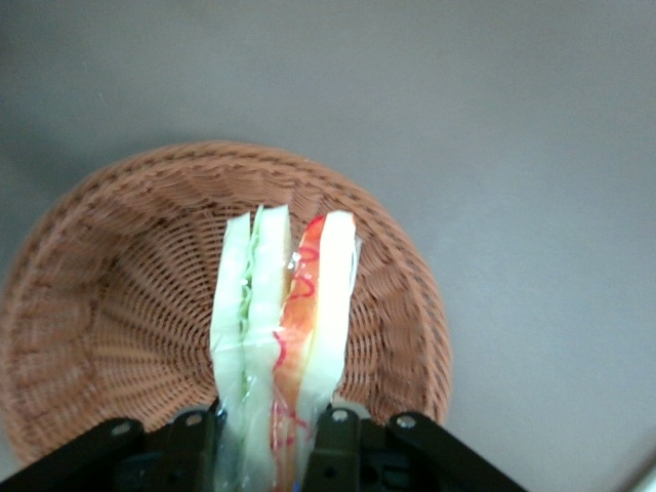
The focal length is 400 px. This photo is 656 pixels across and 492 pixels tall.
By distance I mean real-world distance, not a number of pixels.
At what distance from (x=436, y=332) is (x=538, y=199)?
13.9 centimetres

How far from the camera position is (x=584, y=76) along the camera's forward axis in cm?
29.9

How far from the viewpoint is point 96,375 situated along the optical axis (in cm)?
29.0

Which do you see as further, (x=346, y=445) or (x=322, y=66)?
(x=322, y=66)

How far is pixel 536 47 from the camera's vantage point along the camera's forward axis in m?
0.296

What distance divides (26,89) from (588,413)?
1.648 ft

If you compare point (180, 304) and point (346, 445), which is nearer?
point (346, 445)

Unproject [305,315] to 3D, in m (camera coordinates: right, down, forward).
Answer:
(-0.008, 0.019, 0.121)

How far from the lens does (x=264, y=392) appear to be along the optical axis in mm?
114

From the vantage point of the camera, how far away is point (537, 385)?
12.70 inches

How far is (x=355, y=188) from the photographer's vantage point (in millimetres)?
253

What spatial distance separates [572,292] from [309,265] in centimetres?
27.5

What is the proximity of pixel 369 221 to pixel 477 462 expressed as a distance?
18.2cm

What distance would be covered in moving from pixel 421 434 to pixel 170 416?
0.256m

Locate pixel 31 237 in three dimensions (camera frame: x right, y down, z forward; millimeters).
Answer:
(-177, -8, 233)

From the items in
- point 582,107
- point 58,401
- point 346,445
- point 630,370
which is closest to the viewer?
point 346,445

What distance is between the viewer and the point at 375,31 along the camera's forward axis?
0.290 m

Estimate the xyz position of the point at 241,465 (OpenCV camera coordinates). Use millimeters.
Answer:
(-25, 60, 111)

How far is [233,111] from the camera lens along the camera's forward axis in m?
0.292

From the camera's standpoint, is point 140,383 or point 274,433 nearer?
point 274,433

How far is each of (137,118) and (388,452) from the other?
0.286 meters

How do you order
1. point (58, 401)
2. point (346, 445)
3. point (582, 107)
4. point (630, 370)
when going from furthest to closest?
point (630, 370) > point (582, 107) > point (58, 401) > point (346, 445)

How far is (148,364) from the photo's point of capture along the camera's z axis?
295mm
